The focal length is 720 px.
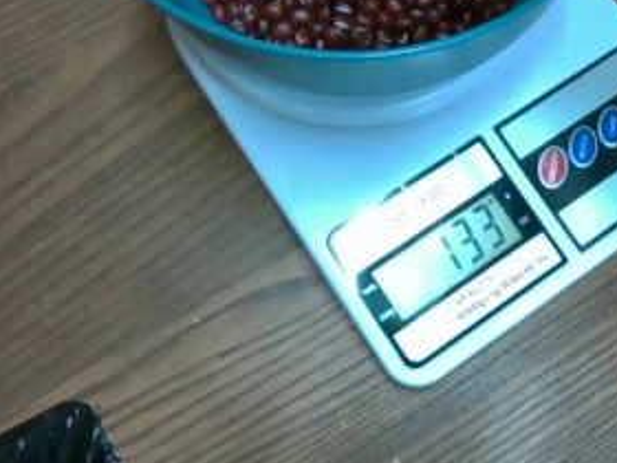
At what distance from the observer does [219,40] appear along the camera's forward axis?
0.191 meters

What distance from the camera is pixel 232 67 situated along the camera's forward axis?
0.239m

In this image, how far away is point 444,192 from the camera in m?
0.251

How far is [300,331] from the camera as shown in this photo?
10.51 inches

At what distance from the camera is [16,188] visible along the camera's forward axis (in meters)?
0.296

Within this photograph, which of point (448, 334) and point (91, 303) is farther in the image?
point (91, 303)

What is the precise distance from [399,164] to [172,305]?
0.318ft

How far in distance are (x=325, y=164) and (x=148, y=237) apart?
2.89 inches

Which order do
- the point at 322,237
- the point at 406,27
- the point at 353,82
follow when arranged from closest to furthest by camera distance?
1. the point at 353,82
2. the point at 406,27
3. the point at 322,237

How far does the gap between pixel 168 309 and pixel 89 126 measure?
0.265ft

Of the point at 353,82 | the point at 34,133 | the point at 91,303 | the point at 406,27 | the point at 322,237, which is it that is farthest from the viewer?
the point at 34,133

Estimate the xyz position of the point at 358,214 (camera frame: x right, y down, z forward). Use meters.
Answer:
(0.018, -0.006, 0.254)

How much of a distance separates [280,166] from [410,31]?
0.067 m

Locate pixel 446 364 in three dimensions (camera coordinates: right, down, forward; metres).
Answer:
(0.047, 0.045, 0.242)

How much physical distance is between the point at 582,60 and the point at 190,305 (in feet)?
0.563

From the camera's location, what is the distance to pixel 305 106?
0.239 m

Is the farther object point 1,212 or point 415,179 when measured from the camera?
point 1,212

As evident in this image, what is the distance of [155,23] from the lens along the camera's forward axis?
0.307m

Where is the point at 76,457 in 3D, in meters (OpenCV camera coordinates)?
(-0.028, 0.028, 0.098)

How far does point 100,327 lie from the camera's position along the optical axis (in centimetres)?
27.8

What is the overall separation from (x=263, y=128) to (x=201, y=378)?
0.091 meters

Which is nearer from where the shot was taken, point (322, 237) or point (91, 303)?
point (322, 237)

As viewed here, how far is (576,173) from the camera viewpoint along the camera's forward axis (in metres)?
0.248
